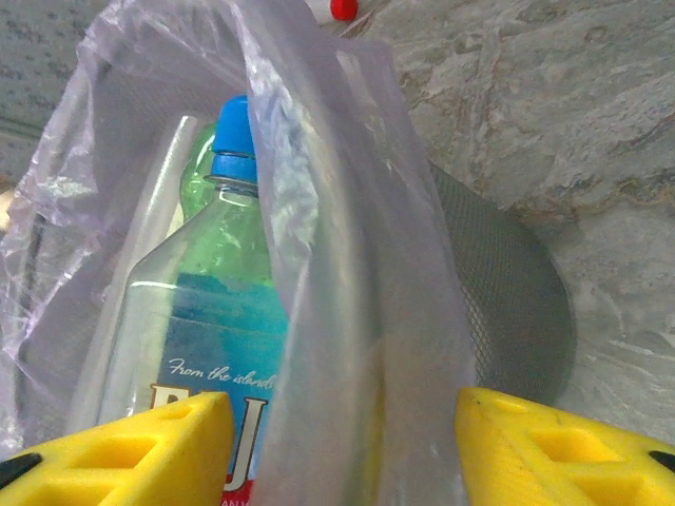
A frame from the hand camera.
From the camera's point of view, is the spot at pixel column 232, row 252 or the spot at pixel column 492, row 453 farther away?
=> spot at pixel column 232, row 252
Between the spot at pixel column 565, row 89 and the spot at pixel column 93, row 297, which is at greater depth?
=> spot at pixel column 565, row 89
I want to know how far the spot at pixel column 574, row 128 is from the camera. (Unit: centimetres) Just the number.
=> 31.0
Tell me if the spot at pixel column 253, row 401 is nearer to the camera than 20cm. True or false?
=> True.
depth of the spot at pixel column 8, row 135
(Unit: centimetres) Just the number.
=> 79.2
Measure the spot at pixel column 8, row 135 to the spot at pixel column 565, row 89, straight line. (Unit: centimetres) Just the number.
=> 95.1
